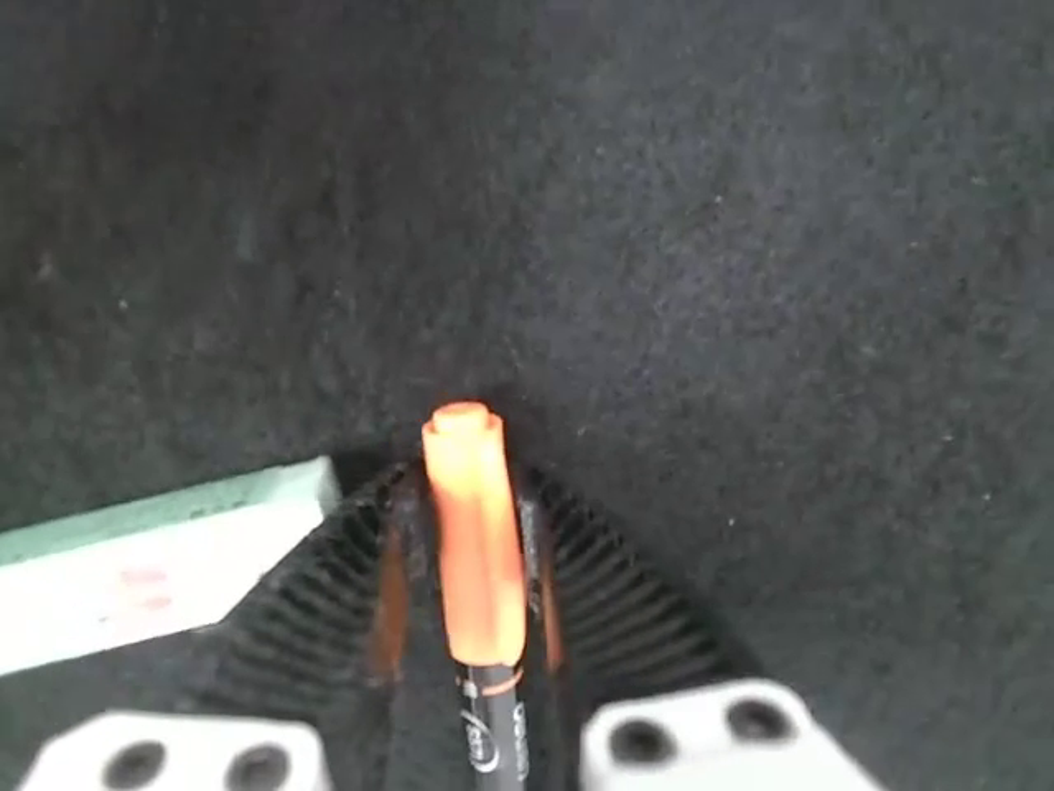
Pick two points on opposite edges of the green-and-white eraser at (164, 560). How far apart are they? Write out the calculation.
Actual size ≈ 2.4 cm
Opposite edges: (149, 497), (182, 630)
Size in the image = √((182 - 149)² + (630 - 497)²) = 137 px
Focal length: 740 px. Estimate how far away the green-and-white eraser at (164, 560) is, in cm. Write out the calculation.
Depth = focal length × actual size / size in the image = 740 × 2.4 / 137 = 13.0 cm
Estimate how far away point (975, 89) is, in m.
0.126
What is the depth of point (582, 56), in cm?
12.2
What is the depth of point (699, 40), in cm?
12.2
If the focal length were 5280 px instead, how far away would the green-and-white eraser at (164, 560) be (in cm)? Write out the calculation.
Depth = focal length × actual size / size in the image = 5280 × 2.4 / 137 = 92.5 cm
